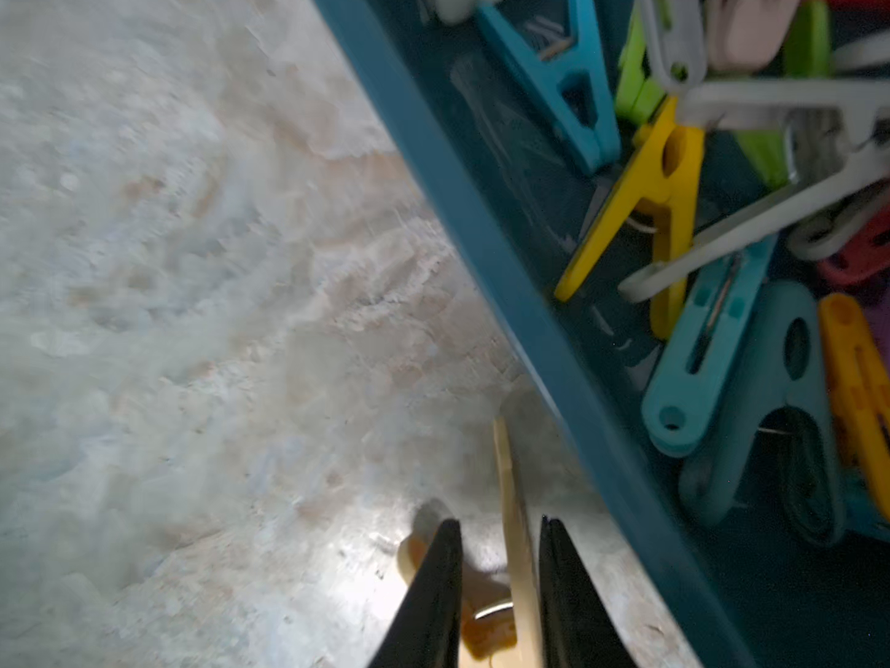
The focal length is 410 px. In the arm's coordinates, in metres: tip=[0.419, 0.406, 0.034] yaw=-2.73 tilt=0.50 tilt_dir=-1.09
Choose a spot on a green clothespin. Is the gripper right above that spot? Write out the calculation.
Green clothespin: pixel (639, 94)
Where the gripper would land: (492, 506)
Error right in the image ≈ 0.036 m
Error up in the image ≈ 0.100 m
Image right, in the arm's axes = (cos(yaw), sin(yaw)) = (cos(-2.73), sin(-2.73)) = (-0.916, -0.400)
Image up, in the arm's axes = (-sin(yaw), cos(yaw)) = (0.400, -0.916)
Move = error right × image right + error up × image up = 0.036 × (-0.916, -0.400) + 0.100 × (0.400, -0.916) = (0.007, -0.106) m
New position = tip + move = (0.419, 0.406) + (0.007, -0.106) = (0.426, 0.300) m
Length of the move = √(0.007² + (-0.106)²) = 0.106 m
Lined up (within 0.02 m)? 0.106 ≥ 0.02, so no
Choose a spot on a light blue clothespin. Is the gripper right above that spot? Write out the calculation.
Light blue clothespin: pixel (680, 399)
Where the gripper would land: (492, 506)
Error right in the image ≈ 0.043 m
Error up in the image ≈ 0.031 m
Image right, in the arm's axes = (cos(yaw), sin(yaw)) = (cos(-2.73), sin(-2.73)) = (-0.916, -0.400)
Image up, in the arm's axes = (-sin(yaw), cos(yaw)) = (0.400, -0.916)
Move = error right × image right + error up × image up = 0.043 × (-0.916, -0.400) + 0.031 × (0.400, -0.916) = (-0.027, -0.046) m
New position = tip + move = (0.419, 0.406) + (-0.027, -0.046) = (0.392, 0.360) m
Length of the move = √((-0.027)² + (-0.046)²) = 0.053 m
Lined up (within 0.02 m)? 0.053 ≥ 0.02, so no
